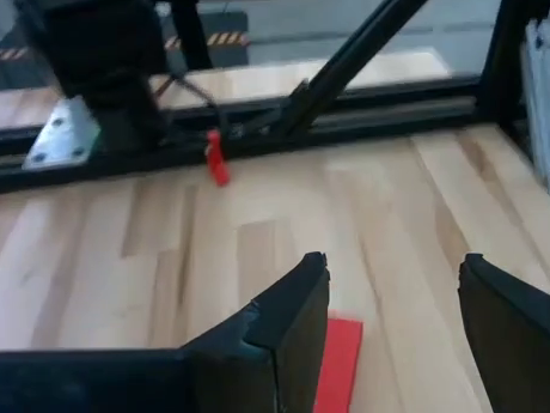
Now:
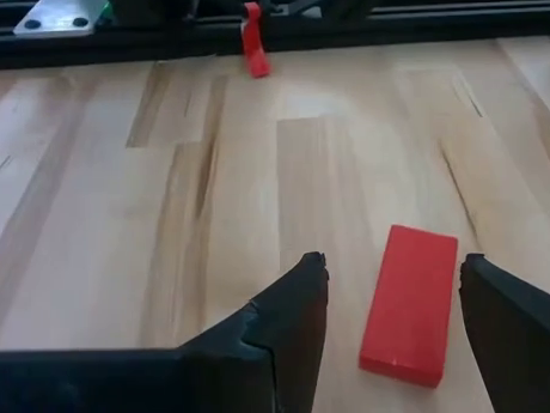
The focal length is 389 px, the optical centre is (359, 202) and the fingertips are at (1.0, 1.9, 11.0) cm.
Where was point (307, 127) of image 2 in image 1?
[261, 228]
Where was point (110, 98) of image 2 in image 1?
[104, 214]
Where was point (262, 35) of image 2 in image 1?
[223, 154]
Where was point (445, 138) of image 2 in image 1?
[364, 231]
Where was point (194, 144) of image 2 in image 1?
[173, 251]
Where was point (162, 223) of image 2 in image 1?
[152, 321]
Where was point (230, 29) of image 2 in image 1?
[197, 148]
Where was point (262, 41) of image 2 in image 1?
[223, 158]
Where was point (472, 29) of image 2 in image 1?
[391, 129]
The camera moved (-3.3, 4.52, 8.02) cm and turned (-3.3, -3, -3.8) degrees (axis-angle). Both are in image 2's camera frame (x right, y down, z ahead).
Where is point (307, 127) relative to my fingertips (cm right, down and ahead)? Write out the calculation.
Match in image 1: (261, 228)
Lens distortion: small
Corrected for the turn = (261, 228) rotated by (3.3, 3, 3.8) degrees = (282, 200)
Parallax in y = 200 − 127 = 73 px
Pixels from centre = 200 − 202 = -2 px
Depth = (focal length × move down − pixels from centre × move ahead) / parallax = (389 × 4.52 − (-2) × 8.02) / 73 = (1758.28 − (-16.04)) / 73 = 1774.32 / 73 = 24.3 cm
Right of the camera = (x − centre x) × depth / focal length = (307 − 359) × 24.3 / 389 = -3.2 cm
Down from the camera = (y − centre y) × depth / focal length = (127 − 202) × 24.3 / 389 = -4.7 cm
Offset = (right, down, depth) − fingertips = (-3.2, -4.7, 24.3) − (1.0, 1.9, 11.0) = (-4.2, -6.6, 13.3) cm
Between the fingers? no
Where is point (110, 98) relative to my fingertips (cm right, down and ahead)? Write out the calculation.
Match in image 1: (104, 214)
Lens distortion: small
Corrected for the turn = (104, 214) rotated by (3.3, 3, 3.8) degrees = (132, 176)
Parallax in y = 176 − 98 = 78 px
Pixels from centre = 176 − 202 = -26 px
Depth = (focal length × move down − pixels from centre × move ahead) / parallax = (389 × 4.52 − (-26) × 8.02) / 78 = (1758.28 − (-208.52)) / 78 = 1966.8 / 78 = 25.2 cm
Right of the camera ≈ -16.3 cm
Down from the camera ≈ -6.8 cm
Offset = (right, down, depth) − fingertips = (-16.3, -6.8, 25.2) − (1.0, 1.9, 11.0) = (-17.3, -8.7, 14.2) cm
Between the fingers? no
